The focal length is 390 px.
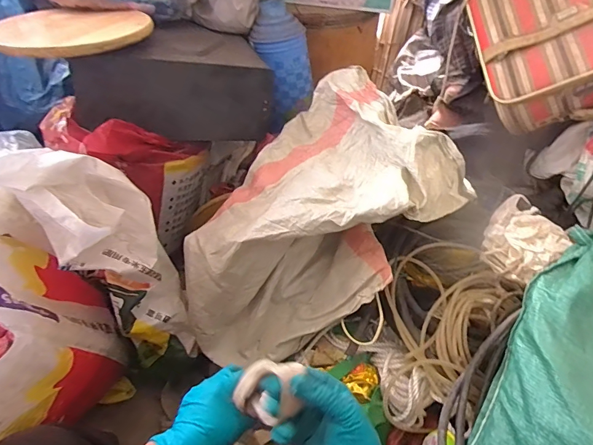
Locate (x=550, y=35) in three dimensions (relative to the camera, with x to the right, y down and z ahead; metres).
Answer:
(0.562, -0.412, 0.822)

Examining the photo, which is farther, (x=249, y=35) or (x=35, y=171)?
(x=249, y=35)

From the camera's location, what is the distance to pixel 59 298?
0.752m

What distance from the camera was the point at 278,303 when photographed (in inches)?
34.32

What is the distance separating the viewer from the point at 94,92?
2.651 feet

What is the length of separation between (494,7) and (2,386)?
1.167m

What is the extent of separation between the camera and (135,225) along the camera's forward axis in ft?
2.316

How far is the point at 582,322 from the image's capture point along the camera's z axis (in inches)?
23.50

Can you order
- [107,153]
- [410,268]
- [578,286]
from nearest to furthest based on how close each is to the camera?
1. [578,286]
2. [107,153]
3. [410,268]

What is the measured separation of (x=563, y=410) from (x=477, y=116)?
0.746m

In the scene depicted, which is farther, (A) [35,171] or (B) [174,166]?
(B) [174,166]

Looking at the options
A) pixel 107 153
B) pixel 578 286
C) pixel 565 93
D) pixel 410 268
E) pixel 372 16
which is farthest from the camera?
pixel 372 16

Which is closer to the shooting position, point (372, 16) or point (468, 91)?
point (468, 91)

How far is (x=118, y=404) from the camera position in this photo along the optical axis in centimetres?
97.9

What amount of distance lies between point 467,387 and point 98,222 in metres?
0.704

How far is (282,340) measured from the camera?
83.1 cm

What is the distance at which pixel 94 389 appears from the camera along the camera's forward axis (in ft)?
2.734

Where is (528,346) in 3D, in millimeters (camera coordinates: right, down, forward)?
(381, 204, 614)

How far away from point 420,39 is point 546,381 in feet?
3.489

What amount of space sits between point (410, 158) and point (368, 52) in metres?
0.618

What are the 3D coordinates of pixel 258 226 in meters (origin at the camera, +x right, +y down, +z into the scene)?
(-0.071, 0.008, 0.748)

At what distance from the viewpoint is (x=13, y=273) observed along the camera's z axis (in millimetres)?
655

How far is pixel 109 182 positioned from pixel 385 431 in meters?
0.711
